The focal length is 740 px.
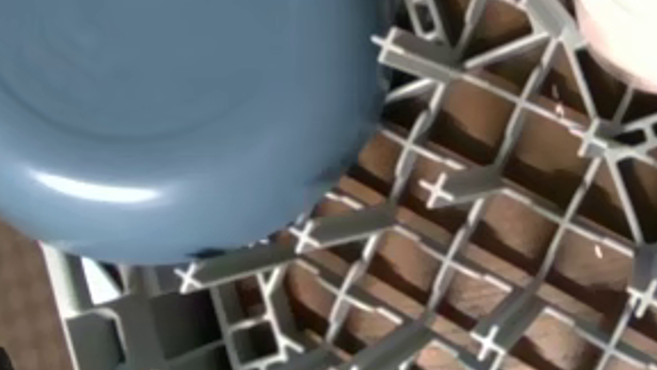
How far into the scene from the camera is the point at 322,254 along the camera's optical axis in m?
0.363

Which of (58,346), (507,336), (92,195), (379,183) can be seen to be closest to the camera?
(507,336)

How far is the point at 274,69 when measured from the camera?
0.275 meters

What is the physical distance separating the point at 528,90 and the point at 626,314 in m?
0.099

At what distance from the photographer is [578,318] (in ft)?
1.005

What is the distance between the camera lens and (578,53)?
11.93 inches

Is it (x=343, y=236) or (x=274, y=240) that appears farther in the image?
(x=274, y=240)

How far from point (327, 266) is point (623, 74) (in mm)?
166

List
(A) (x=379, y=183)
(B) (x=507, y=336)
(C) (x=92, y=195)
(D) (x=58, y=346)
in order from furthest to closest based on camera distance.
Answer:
(D) (x=58, y=346) > (A) (x=379, y=183) > (C) (x=92, y=195) > (B) (x=507, y=336)

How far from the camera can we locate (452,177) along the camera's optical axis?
0.853 feet

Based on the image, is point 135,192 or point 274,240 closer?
point 135,192

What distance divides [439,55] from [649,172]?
10.0cm

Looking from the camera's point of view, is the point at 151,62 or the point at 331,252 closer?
the point at 151,62

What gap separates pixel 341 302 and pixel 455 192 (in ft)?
0.361

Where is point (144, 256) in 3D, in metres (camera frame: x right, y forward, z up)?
(-0.070, 0.299, -0.027)

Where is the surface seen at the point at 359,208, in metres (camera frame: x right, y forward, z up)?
(0.015, 0.341, -0.011)

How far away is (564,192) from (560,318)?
5.3 cm

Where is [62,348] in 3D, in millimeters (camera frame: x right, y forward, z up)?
(-147, 438, -90)

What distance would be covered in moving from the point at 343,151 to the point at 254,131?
0.139 ft

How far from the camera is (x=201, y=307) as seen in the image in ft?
1.228

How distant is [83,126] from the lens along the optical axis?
10.73 inches

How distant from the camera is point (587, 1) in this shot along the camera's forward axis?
0.702 ft

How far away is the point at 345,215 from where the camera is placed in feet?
0.978
